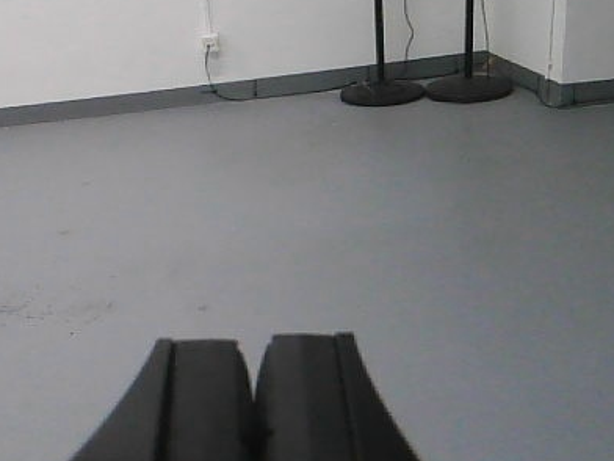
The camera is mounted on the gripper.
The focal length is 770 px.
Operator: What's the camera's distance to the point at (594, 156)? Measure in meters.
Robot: ~2.78 meters
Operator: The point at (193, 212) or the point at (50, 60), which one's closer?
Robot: the point at (193, 212)
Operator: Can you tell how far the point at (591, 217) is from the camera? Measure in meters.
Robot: ~2.33 meters
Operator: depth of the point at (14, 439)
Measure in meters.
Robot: ~1.54 meters
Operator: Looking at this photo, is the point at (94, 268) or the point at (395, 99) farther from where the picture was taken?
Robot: the point at (395, 99)
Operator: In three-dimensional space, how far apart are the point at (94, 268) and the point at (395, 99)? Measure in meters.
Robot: ~1.81 meters
